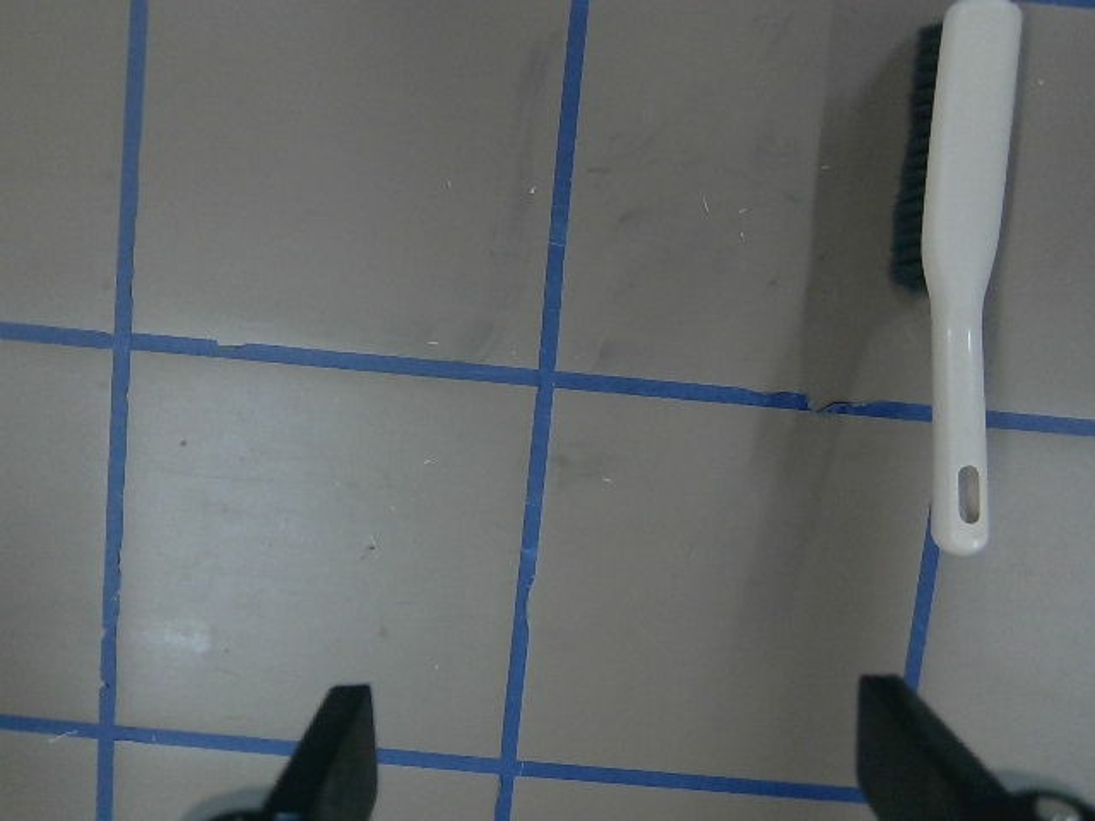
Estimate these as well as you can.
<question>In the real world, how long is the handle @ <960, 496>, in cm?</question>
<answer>Probably 12 cm.</answer>
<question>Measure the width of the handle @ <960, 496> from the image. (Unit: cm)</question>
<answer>2 cm wide.</answer>
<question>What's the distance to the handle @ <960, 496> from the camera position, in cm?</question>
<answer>I'd estimate 38 cm.</answer>
